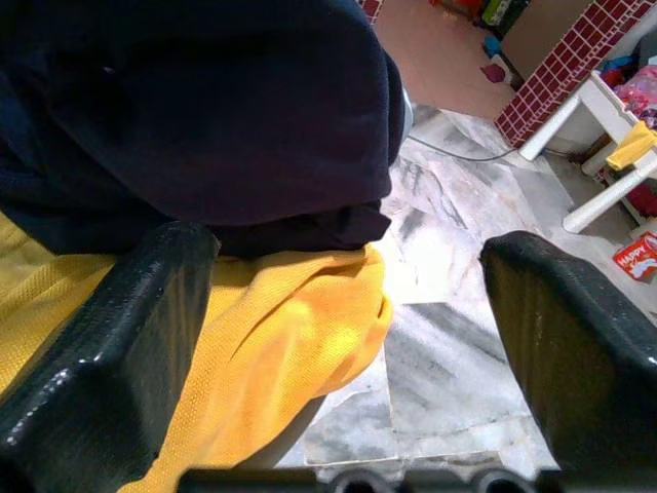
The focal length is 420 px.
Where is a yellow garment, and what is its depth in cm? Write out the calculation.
Location: (640, 141)
Endpoints: (623, 141), (642, 157)
Span in the image = √((642 - 623)² + (157 - 141)²) = 25 px
Real span ≈ 7.7 cm
Distance from the camera = focal length × real span / span in the image = 420 × 7.7 / 25 = 129.4 cm
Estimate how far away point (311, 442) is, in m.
0.805
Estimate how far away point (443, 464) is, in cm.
86.8
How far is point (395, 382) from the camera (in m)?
0.942
